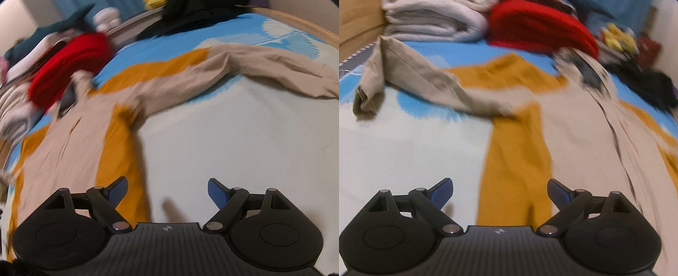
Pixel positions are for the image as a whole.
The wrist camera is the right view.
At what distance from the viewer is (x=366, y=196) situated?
154 millimetres

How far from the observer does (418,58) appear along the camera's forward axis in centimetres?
28.6

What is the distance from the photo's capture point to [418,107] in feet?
0.971

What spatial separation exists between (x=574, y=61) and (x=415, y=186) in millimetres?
691

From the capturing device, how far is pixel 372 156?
19.8 centimetres

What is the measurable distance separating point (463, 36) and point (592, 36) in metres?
0.628

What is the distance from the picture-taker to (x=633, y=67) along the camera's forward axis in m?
0.849

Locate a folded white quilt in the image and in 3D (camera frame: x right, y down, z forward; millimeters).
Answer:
(434,16), at (-331, -557, 544)

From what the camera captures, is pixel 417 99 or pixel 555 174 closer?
pixel 555 174

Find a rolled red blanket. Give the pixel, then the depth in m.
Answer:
[538,27], 0.605 m

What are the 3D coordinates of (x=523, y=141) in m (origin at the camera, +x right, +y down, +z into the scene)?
(0.025, 0.005, 0.273)

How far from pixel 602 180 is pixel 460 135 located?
0.850ft

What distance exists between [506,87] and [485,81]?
0.054m

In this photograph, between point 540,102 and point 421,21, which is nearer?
point 540,102

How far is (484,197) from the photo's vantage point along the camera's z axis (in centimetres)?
20.2

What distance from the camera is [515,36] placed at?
657mm

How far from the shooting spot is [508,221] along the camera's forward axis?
7.09 inches

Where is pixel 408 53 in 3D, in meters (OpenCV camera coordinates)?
(-0.215, -0.186, 0.277)

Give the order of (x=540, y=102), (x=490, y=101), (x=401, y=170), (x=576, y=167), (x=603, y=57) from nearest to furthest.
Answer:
1. (x=401, y=170)
2. (x=576, y=167)
3. (x=490, y=101)
4. (x=540, y=102)
5. (x=603, y=57)

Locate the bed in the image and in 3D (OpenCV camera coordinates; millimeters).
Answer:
(394,152), at (-180, 22, 216)
